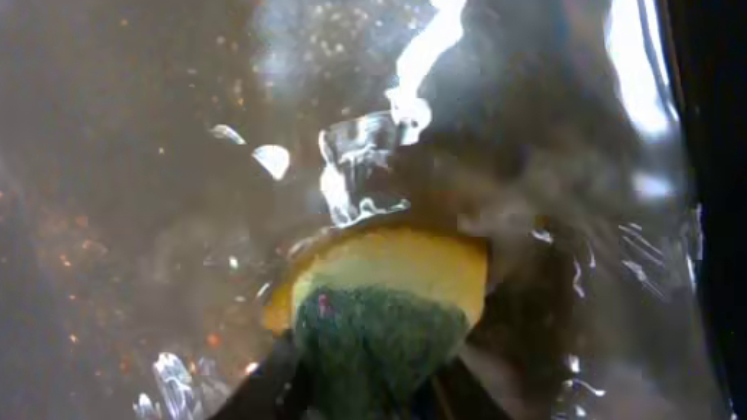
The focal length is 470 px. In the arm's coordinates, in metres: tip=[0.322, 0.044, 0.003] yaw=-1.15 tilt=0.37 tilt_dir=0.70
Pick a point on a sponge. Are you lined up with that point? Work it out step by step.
Sponge: at (387, 292)
Where the gripper would land: (359, 343)
Gap right in the image: about 0.006 m
Gap up in the image: about 0.016 m
Image right, in the arm's axes = (cos(yaw), sin(yaw)) = (cos(-1.15), sin(-1.15)) = (0.408, -0.913)
Image up, in the arm's axes = (-sin(yaw), cos(yaw)) = (0.913, 0.408)
Move = gap right * image right + gap up * image up = 0.006 * (0.408, -0.913) + 0.016 * (0.913, 0.408) = (0.017, 0.001) m
Goal = tip + move = (0.322, 0.044) + (0.017, 0.001) = (0.339, 0.045) m
Length of the move = sqrt(0.017^2 + 0.001^2) = 0.017 m
Lined up (within 0.02 m)? 0.017 < 0.02, so yes
